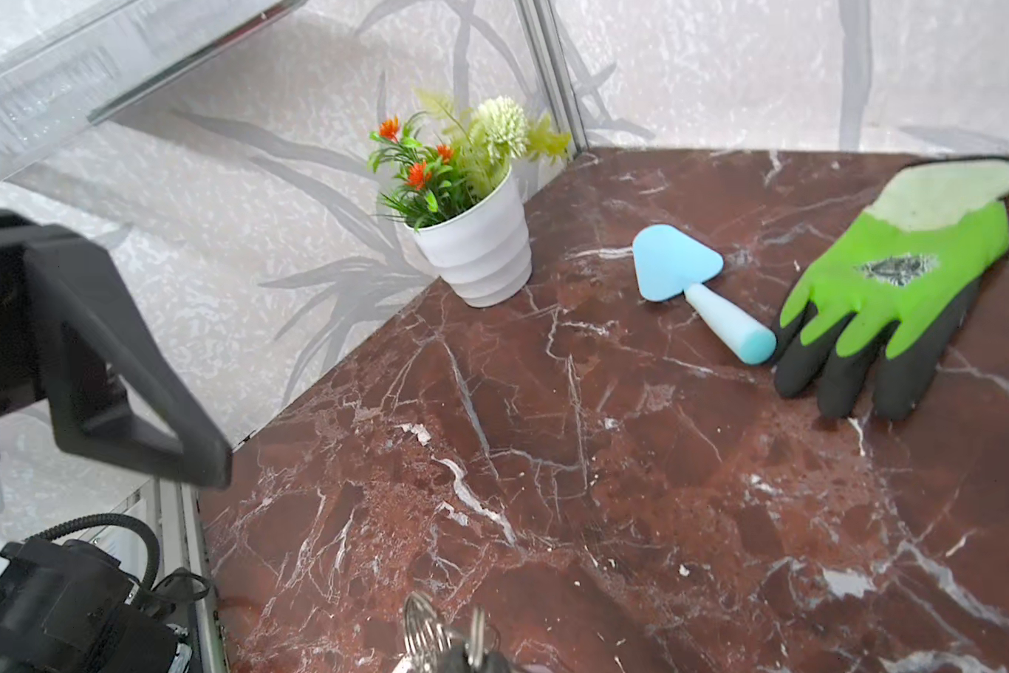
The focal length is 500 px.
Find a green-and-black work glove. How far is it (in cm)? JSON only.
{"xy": [886, 294], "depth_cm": 33.6}
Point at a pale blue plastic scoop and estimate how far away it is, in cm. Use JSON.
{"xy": [674, 263], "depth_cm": 46.2}
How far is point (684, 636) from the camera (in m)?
0.28
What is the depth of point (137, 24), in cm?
44.9
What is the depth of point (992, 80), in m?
0.40
